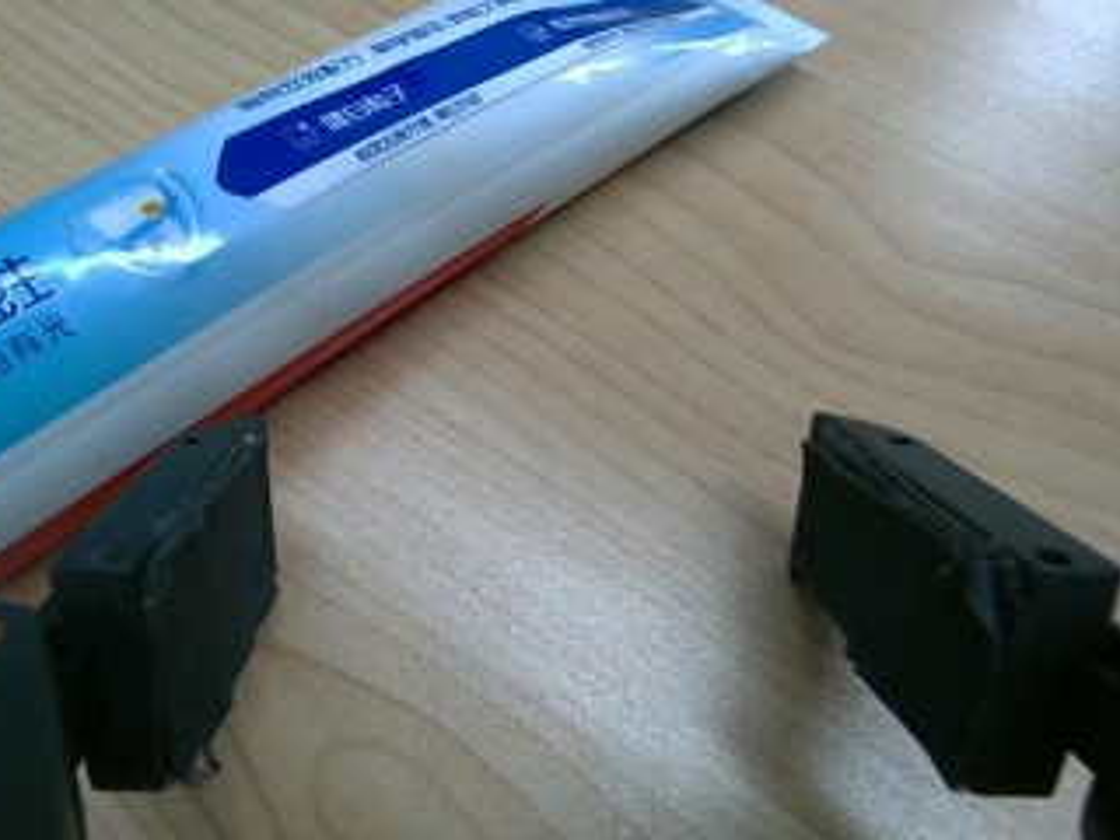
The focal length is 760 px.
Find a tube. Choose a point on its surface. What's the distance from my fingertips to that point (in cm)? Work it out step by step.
Where the fingertips would meet: at (527, 463), depth ≈ 11.2 cm
Tube: at (162, 246), depth ≈ 9.4 cm
Ahead = object depth - fingertip depth = 9.4 - 11.2 = -1.8 cm
Right of the fingertips ≈ -4.7 cm
Down from the fingertips ≈ -2.8 cm
Distance = √(ahead² + right² + down²) = √((-1.8)² + (-4.7)² + (-2.8)²) = 5.8 cm
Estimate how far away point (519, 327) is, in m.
0.13
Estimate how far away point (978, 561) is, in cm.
6.1
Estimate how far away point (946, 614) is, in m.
0.06
